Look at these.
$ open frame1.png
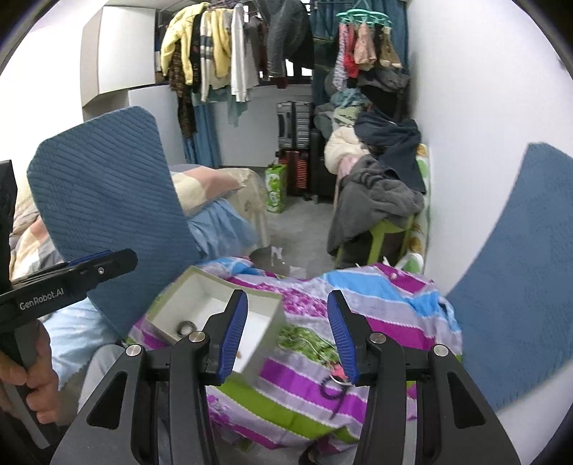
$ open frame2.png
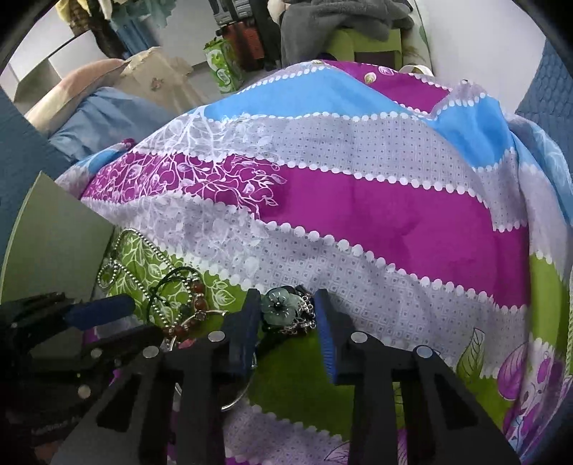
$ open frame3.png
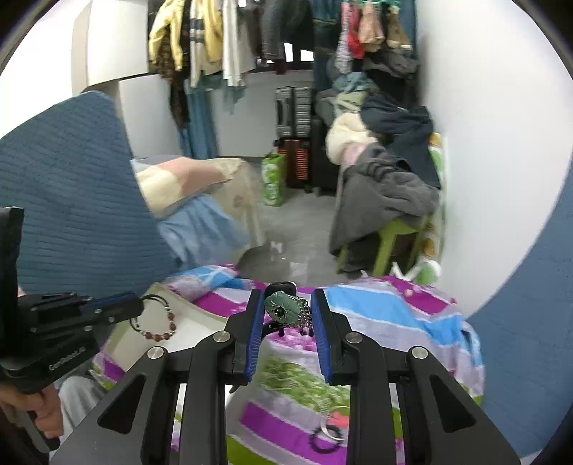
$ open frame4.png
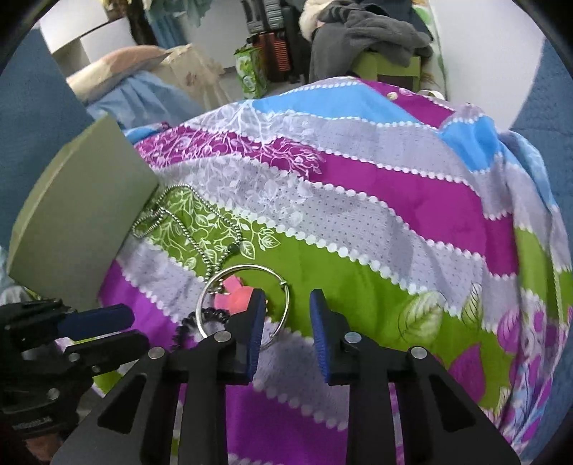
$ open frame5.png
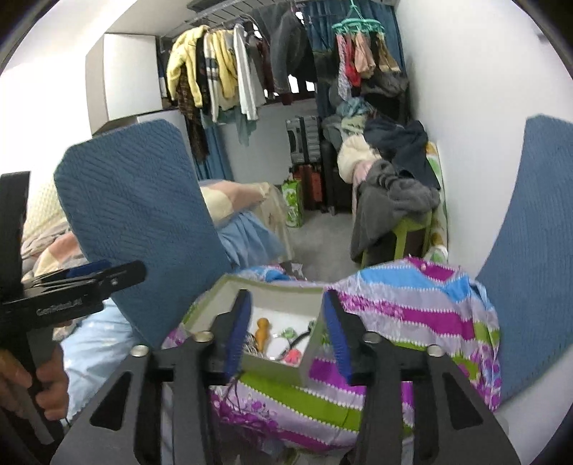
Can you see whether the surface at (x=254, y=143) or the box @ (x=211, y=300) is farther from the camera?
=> The surface at (x=254, y=143).
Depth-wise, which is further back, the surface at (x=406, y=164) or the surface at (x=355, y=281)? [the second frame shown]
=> The surface at (x=406, y=164).
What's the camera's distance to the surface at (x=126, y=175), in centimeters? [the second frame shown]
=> Approximately 20 centimeters.
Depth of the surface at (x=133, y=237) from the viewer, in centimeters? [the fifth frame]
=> Approximately 38 centimeters.
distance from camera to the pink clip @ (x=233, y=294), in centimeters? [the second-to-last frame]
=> Approximately 14 centimeters.
